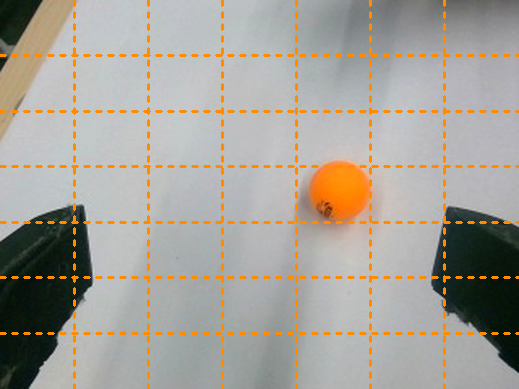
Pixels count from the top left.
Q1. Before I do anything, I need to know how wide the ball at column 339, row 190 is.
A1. 3.9 centimetres

